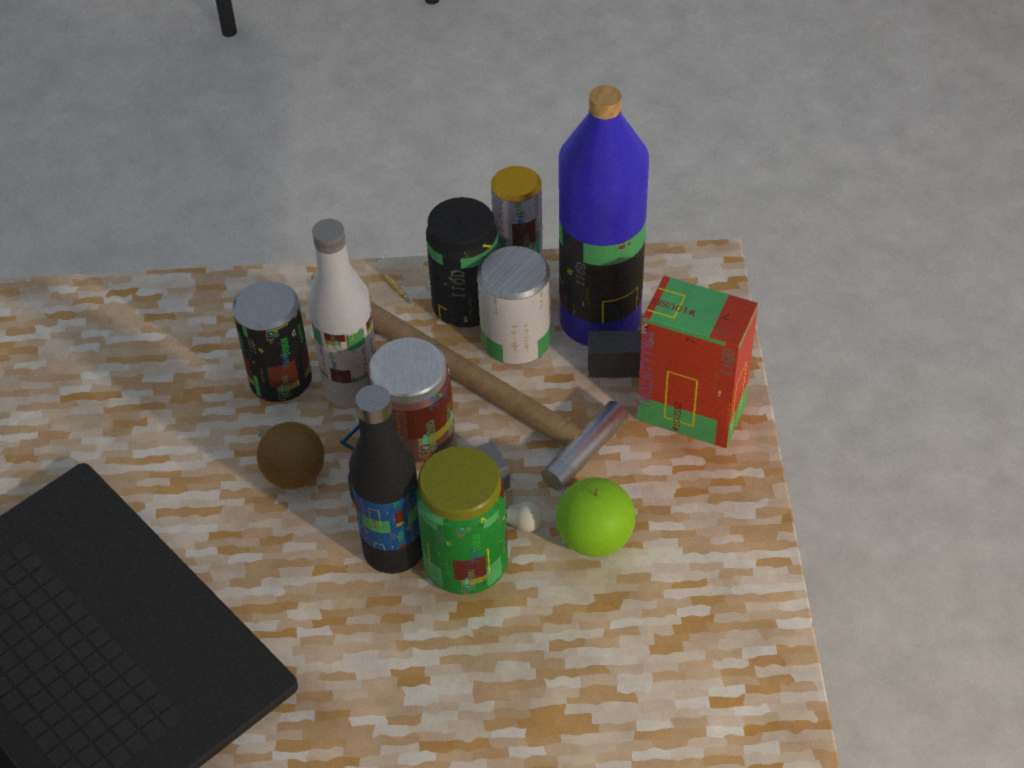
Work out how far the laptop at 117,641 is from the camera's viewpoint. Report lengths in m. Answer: Approximately 1.58 meters
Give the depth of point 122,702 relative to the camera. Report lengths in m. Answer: Approximately 1.54 meters
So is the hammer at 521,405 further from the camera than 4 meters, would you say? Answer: Nope
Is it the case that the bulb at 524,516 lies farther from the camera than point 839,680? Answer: Nope
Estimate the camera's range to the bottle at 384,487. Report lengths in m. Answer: Approximately 1.53 meters
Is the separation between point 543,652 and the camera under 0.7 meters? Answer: Nope
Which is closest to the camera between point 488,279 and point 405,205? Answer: Point 488,279
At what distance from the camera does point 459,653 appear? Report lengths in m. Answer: Approximately 1.58 meters
